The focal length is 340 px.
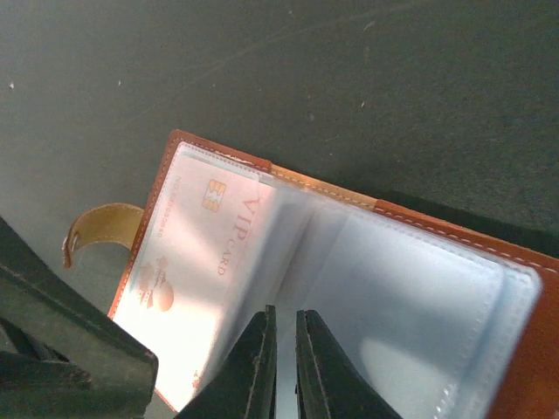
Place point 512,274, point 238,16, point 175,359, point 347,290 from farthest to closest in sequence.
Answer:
1. point 238,16
2. point 175,359
3. point 347,290
4. point 512,274

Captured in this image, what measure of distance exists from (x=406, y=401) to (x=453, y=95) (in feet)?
0.287

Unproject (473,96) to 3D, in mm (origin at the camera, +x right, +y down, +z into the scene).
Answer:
(57, -33, 97)

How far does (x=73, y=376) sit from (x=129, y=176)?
116 mm

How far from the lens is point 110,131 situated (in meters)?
0.195

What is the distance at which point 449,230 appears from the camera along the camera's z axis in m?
0.093

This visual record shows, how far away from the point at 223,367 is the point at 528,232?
8.1 centimetres

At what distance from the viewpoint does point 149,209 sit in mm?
159

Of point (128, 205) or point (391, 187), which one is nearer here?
point (391, 187)

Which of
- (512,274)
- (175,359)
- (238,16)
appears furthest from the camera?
(238,16)

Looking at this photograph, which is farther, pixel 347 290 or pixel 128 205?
pixel 128 205

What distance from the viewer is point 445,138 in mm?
100

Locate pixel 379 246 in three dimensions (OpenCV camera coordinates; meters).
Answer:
(0.030, 0.011, 0.100)

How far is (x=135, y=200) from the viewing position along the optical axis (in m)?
0.172

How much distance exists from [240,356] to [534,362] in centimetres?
6.9

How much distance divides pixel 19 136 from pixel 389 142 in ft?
0.926

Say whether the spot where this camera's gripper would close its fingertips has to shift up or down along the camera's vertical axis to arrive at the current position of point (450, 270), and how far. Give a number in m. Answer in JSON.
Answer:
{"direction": "up", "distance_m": 0.018}

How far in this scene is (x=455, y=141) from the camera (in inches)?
3.86

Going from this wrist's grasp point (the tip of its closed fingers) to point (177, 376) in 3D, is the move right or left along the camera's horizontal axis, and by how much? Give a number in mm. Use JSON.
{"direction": "left", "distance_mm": 39}

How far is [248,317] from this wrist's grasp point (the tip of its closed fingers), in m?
0.028

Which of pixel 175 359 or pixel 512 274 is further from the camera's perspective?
pixel 175 359

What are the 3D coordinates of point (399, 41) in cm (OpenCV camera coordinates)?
(4.1, -5.6, 11.1)

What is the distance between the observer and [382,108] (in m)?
0.111

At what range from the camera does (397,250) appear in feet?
0.317

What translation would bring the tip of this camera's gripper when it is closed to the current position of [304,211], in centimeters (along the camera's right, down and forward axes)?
(0.7, -3.3, 1.8)

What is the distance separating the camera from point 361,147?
0.113m

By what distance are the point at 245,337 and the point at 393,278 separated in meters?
0.046
